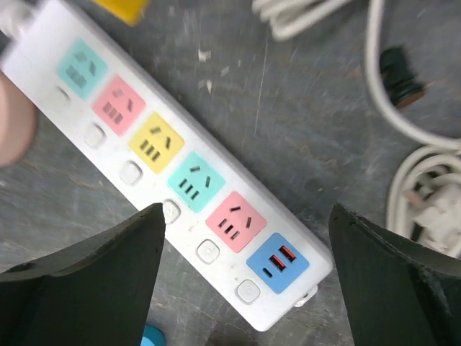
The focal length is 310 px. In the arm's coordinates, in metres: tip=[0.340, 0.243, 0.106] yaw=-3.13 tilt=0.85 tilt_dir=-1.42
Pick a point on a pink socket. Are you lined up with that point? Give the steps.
Pink socket: pixel (118, 106)
Going straight down, the gripper lands at: (263, 192)
Error right in the image ≈ -0.110 m
Error up in the image ≈ 0.063 m
Image right, in the arm's axes = (cos(yaw), sin(yaw)) = (cos(-3.13), sin(-3.13)) = (-1.000, -0.012)
Image up, in the arm's axes = (-sin(yaw), cos(yaw)) = (0.012, -1.000)
Move = error right × image right + error up × image up = -0.110 × (-1.000, -0.012) + 0.063 × (0.012, -1.000) = (0.111, -0.062) m
Target = tip + move = (0.340, 0.243) + (0.111, -0.062) = (0.451, 0.181) m
Distance to move = √(0.111² + (-0.062)²) = 0.127 m
Lined up (within 0.02 m)? 0.127 ≥ 0.02, so no
